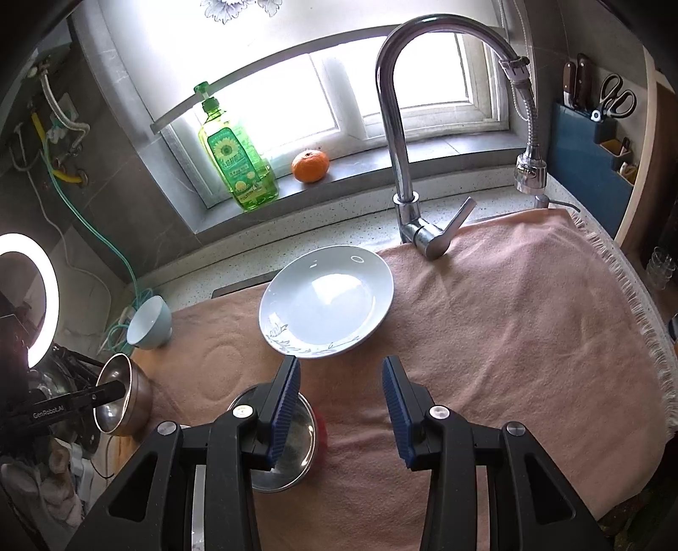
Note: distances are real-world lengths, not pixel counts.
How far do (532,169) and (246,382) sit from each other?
469 millimetres

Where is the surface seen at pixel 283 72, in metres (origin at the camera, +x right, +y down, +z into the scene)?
(-0.119, -0.461, 0.387)

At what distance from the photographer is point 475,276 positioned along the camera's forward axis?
0.999ft

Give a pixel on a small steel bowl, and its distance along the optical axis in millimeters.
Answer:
(297, 449), 224 millimeters

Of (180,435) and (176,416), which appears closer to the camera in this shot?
(180,435)

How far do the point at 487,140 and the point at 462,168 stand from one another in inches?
4.61

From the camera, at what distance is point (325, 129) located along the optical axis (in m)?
0.503

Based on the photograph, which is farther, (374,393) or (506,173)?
(506,173)

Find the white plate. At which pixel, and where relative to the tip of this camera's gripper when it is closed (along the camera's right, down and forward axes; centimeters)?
[326,301], offset (-2.0, -2.8, 22.7)

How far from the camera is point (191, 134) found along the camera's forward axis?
0.443 m

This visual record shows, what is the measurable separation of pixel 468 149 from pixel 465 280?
0.315 m

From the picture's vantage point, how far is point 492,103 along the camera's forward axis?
1.402 feet

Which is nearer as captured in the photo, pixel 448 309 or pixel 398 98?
pixel 448 309

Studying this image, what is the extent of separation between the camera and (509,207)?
41.1cm

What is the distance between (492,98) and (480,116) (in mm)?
62

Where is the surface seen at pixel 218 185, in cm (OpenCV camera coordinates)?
(-30.2, -27.1, 55.7)

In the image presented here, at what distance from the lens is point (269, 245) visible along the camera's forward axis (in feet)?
1.788

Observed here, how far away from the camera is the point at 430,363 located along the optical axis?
262 mm

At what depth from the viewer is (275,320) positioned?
34.3cm
